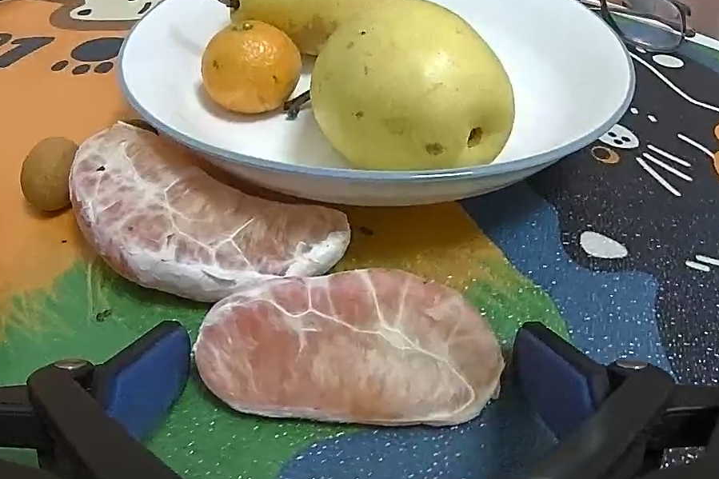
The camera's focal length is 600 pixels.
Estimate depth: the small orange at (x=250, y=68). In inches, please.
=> approximately 8.8 inches
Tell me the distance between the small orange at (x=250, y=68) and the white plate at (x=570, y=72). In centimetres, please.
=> approximately 13.1 centimetres
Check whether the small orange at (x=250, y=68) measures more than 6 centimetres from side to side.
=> no
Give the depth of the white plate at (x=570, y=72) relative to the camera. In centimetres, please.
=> approximately 23.5 centimetres
